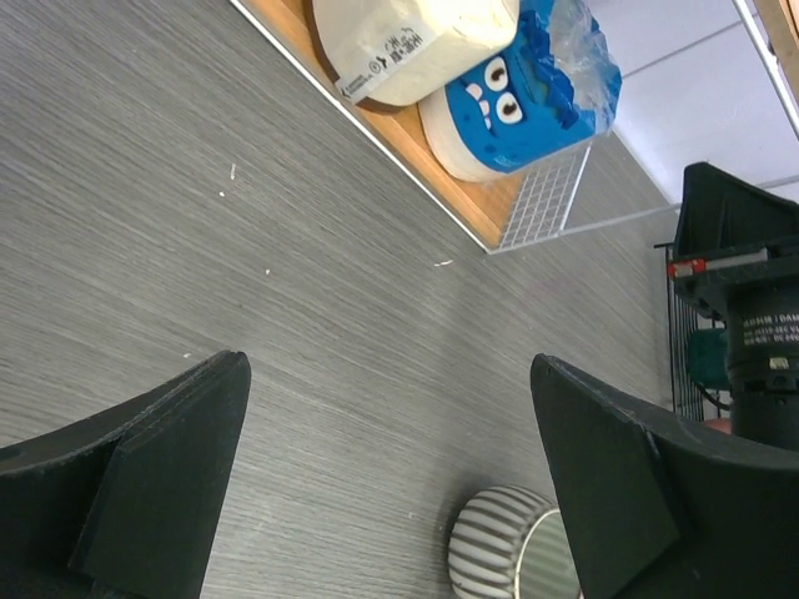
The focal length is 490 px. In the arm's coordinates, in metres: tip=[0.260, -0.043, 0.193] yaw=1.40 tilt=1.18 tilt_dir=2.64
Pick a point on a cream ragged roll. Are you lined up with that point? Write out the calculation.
Cream ragged roll: pixel (395, 50)
Where the gripper would land if lowered vertically: (201, 377)
Error right in the image ~ 0.074 m
Error up in the image ~ 0.200 m
Image right, in the arm's axes = (cos(yaw), sin(yaw)) = (cos(1.40), sin(1.40)) = (0.170, 0.985)
Image up, in the arm's axes = (-sin(yaw), cos(yaw)) = (-0.985, 0.170)
Move = error right * image right + error up * image up = 0.074 * (0.170, 0.985) + 0.200 * (-0.985, 0.170) = (-0.184, 0.107) m
New position = tip + move = (0.260, -0.043) + (-0.184, 0.107) = (0.076, 0.064) m
Distance to move = sqrt((-0.184)**2 + 0.107**2) = 0.213 m
Lined up (within 0.02 m)? 0.213 >= 0.02, so no
